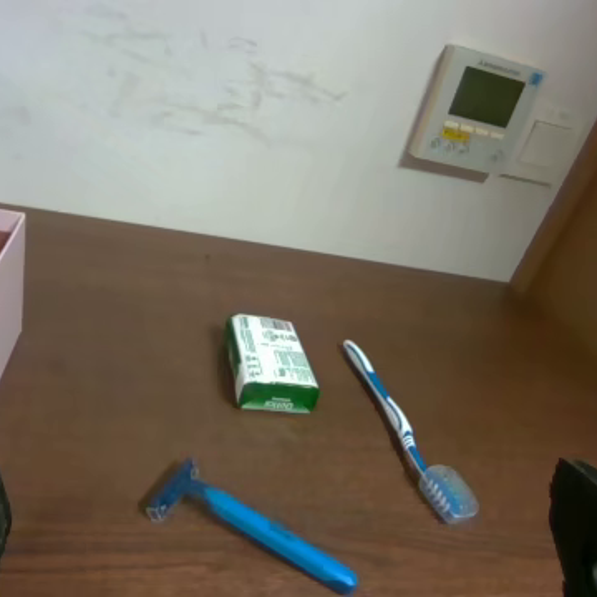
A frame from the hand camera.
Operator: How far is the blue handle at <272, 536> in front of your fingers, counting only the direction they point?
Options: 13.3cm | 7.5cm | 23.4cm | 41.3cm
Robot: 13.3cm
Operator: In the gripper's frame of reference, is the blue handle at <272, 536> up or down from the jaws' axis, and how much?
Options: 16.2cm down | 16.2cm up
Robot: 16.2cm down
